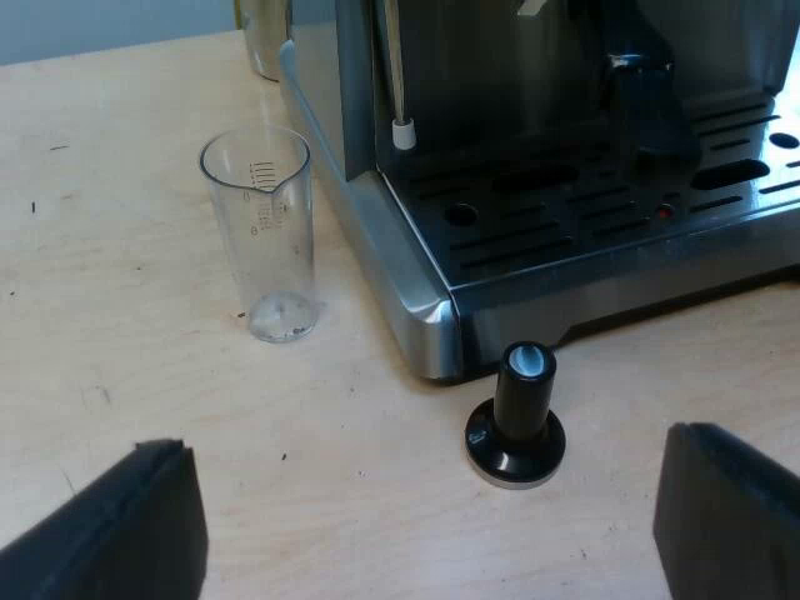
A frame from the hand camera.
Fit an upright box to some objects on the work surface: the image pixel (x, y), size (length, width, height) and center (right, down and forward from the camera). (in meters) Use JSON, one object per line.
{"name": "black coffee tamper", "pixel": [513, 439], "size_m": [0.048, 0.038, 0.071], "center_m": [0.057, 0.056, 0.353]}

